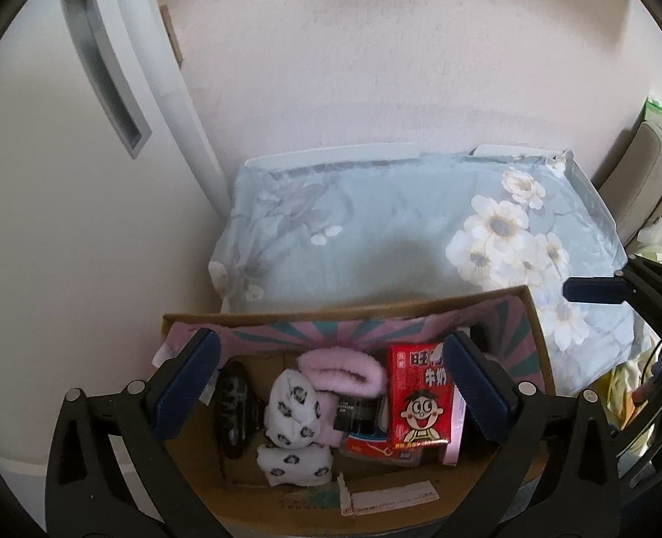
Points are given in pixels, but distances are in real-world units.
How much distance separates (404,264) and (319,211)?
0.457 ft

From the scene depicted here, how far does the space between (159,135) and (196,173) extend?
9.5 centimetres

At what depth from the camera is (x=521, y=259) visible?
30.9 centimetres

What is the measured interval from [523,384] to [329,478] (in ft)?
0.76

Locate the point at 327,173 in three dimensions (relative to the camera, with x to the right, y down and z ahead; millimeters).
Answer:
(-5, -145, 385)

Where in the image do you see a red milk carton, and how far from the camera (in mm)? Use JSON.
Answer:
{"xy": [421, 402], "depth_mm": 192}

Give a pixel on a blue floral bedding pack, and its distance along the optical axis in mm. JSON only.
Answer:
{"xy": [397, 237], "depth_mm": 342}

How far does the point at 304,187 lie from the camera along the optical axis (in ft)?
1.25

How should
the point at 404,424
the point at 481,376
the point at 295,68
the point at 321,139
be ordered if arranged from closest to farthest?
the point at 481,376 < the point at 404,424 < the point at 295,68 < the point at 321,139

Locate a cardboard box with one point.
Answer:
(537,337)

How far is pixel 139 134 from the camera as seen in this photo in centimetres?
20.7

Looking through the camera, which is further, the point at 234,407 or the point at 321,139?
the point at 321,139

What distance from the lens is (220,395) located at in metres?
0.25

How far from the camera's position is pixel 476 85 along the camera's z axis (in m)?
0.28

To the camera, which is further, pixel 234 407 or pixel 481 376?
pixel 234 407

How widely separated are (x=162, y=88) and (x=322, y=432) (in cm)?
41.8

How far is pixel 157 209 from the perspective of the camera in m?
0.26

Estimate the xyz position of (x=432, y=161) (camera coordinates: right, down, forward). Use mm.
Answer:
(164, -174, 381)

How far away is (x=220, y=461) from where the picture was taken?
0.742 feet

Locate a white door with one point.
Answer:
(74, 164)

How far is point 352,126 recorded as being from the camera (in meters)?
0.33
